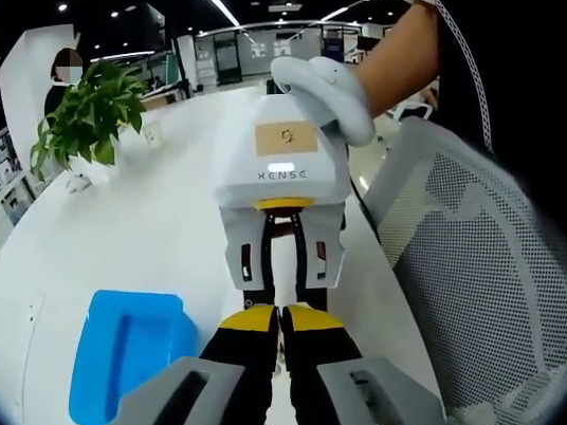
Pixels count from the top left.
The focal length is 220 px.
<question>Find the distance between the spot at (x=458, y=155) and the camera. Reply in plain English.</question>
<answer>I'd say 0.196 metres.</answer>
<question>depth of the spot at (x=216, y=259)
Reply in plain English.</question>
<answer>It's about 0.278 metres away.</answer>
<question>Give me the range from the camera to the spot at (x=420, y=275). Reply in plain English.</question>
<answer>Maybe 0.251 metres.</answer>
